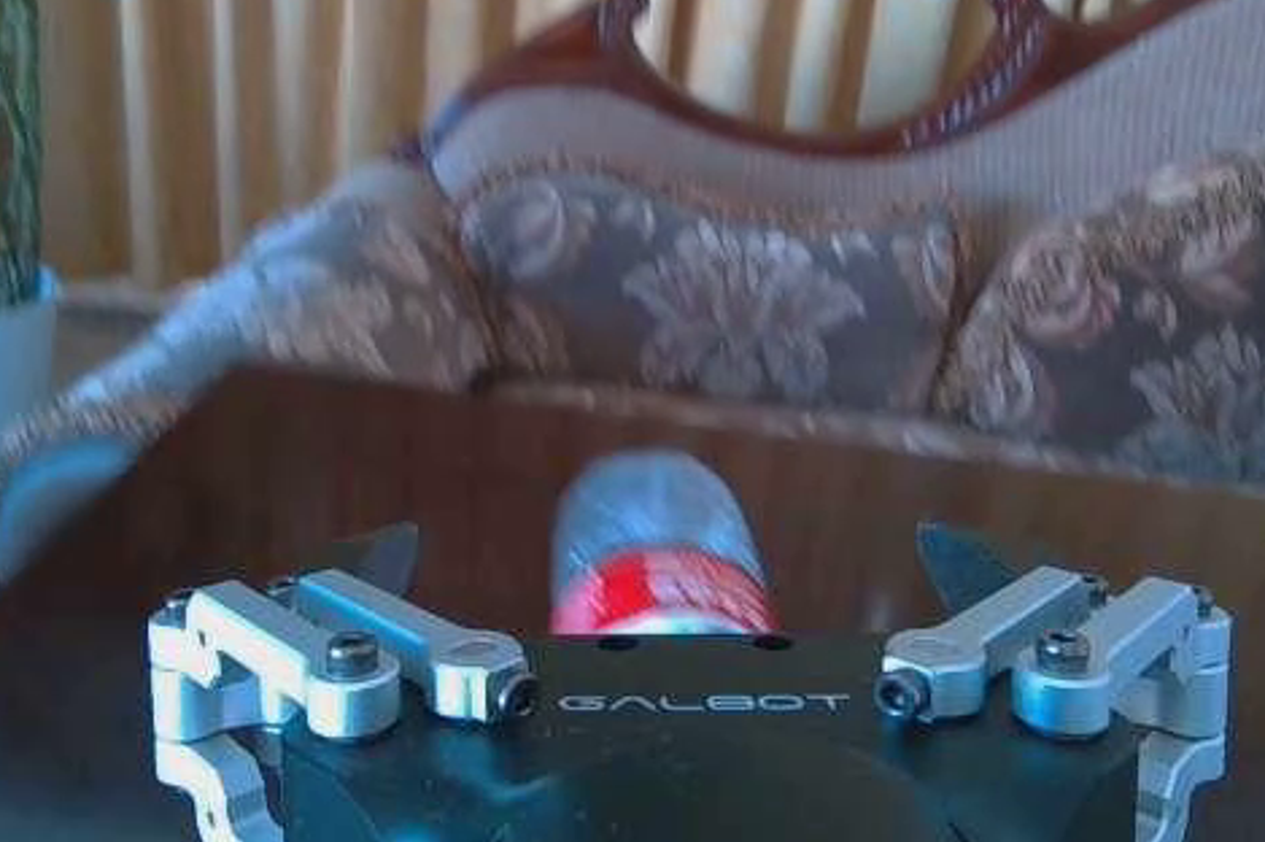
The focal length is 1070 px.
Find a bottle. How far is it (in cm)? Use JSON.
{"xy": [651, 538], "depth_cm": 31.2}
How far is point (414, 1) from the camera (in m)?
2.155
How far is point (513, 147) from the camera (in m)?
1.548
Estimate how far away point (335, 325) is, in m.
1.126
